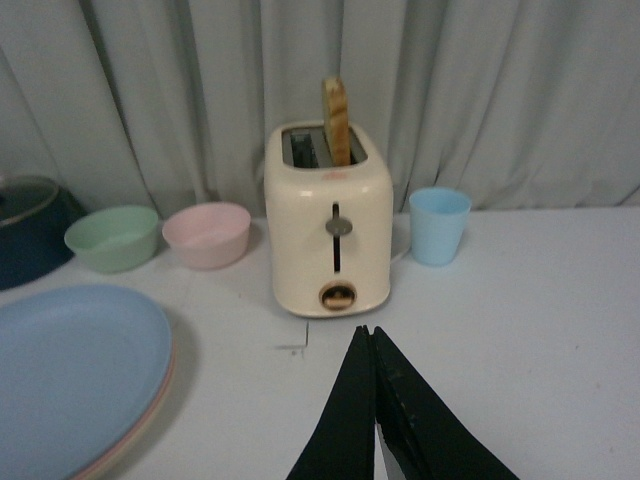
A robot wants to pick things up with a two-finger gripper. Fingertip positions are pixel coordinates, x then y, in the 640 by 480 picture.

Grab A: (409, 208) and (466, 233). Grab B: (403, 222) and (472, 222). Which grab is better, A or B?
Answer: B

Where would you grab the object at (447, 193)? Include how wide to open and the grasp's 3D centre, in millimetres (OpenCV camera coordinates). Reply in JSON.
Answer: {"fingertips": [[402, 214], [472, 223]], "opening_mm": 90, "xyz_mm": [154, -34, 527]}

